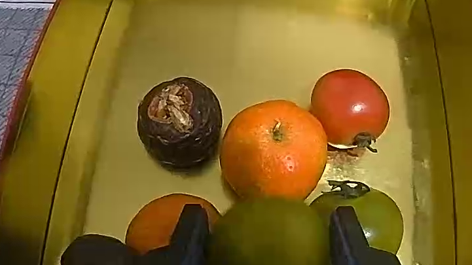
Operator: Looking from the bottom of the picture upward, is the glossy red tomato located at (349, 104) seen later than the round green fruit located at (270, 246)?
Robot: yes
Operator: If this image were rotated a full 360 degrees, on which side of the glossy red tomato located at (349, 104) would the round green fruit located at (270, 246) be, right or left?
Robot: left
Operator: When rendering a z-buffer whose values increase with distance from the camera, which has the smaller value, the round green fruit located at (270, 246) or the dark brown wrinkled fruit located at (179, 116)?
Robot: the round green fruit
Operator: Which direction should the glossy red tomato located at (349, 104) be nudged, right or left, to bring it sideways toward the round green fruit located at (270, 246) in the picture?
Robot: left
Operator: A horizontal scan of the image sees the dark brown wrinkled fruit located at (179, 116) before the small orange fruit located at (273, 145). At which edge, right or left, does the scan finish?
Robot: right
